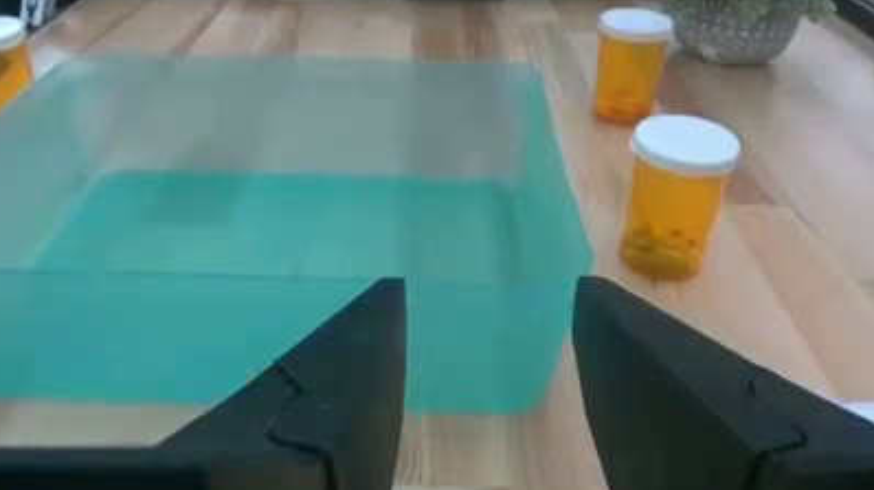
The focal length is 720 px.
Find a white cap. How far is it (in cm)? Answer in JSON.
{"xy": [681, 143], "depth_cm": 30.8}
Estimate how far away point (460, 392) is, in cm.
25.7
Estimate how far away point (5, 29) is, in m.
0.413
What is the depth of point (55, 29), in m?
0.604
